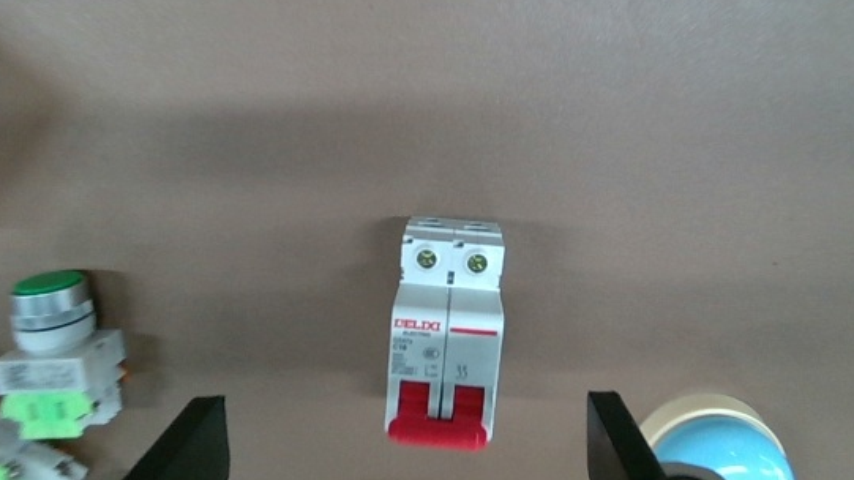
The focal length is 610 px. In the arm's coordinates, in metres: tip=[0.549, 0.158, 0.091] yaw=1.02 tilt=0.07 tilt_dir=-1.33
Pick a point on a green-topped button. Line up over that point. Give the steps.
Green-topped button: at (49, 340)
Where the gripper would land: (417, 349)
Error right in the image ≈ -0.152 m
Error up in the image ≈ -0.015 m
Image right, in the arm's axes = (cos(yaw), sin(yaw)) = (cos(1.02), sin(1.02)) = (0.523, 0.852)
Image up, in the arm's axes = (-sin(yaw), cos(yaw)) = (-0.852, 0.523)
Move = error right · image right + error up · image up = -0.152 · (0.523, 0.852) + (-0.015) · (-0.852, 0.523) = (-0.067, -0.137) m
New position = tip + move = (0.549, 0.158) + (-0.067, -0.137) = (0.482, 0.021) m
Length of the move = √((-0.067)² + (-0.137)²) = 0.153 m
Lined up before moving (within 0.02 m)? 0.153 ≥ 0.02, so no
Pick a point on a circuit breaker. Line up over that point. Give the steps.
Circuit breaker: at (447, 330)
Where the gripper would land: (417, 349)
Error right in the image ≈ 0.009 m
Error up in the image ≈ 0.006 m
Image right, in the arm's axes = (cos(yaw), sin(yaw)) = (cos(1.02), sin(1.02)) = (0.523, 0.852)
Image up, in the arm's axes = (-sin(yaw), cos(yaw)) = (-0.852, 0.523)
Move = error right · image right + error up · image up = 0.009 · (0.523, 0.852) + 0.006 · (-0.852, 0.523) = (0.000, 0.011) m
New position = tip + move = (0.549, 0.158) + (0.000, 0.011) = (0.549, 0.169) m
Length of the move = √(0.000² + 0.011²) = 0.011 m
Lined up before moving (within 0.02 m)? 0.011 < 0.02, so yes
